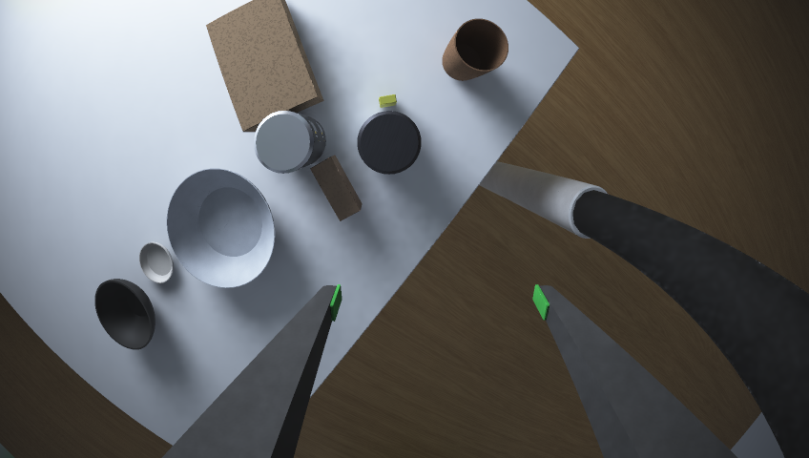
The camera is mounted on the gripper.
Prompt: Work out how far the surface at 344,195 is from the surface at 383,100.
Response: 13.4 centimetres.

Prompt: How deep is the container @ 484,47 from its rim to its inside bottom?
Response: 10.5 centimetres.

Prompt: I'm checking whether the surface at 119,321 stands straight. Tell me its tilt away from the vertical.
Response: 37 degrees.

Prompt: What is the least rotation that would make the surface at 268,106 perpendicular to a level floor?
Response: 90 degrees.

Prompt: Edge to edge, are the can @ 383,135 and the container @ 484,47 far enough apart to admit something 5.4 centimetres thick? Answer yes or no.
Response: Yes.

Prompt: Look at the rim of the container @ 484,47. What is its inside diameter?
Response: 6.4 centimetres.

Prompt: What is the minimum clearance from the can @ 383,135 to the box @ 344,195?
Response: 3.7 centimetres.

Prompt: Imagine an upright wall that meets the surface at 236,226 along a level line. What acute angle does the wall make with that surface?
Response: 90 degrees.

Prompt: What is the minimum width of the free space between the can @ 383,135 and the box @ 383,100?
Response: 1.3 centimetres.

